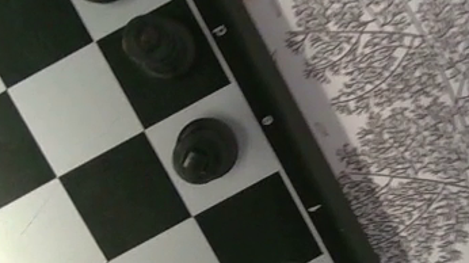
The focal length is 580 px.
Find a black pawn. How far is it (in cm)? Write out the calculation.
Position in the image: (205, 153)
Edges: (174, 165), (233, 136)
Apparent span = sqrt((233 - 174)^2 + (165 - 136)^2) = 66 px
Actual span: about 2.0 cm
Depth = focal length * actual span / apparent span = 580 * 2.0 / 66 = 17.6 cm
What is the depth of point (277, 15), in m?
0.201
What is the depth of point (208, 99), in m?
0.185
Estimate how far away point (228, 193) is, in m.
0.189
